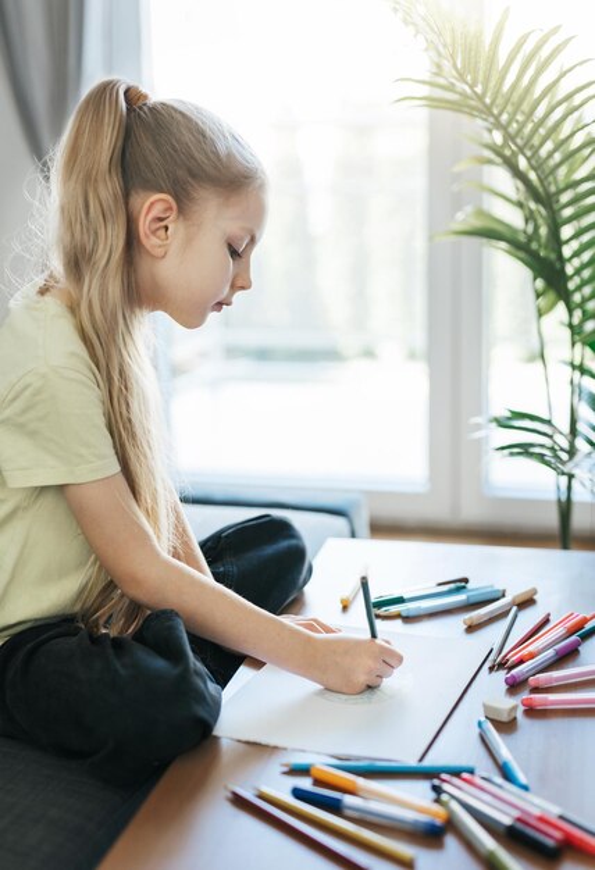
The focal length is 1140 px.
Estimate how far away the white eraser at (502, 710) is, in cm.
108.5
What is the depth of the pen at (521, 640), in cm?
129.4
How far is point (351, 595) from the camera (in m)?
1.437
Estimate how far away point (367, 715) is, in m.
1.129
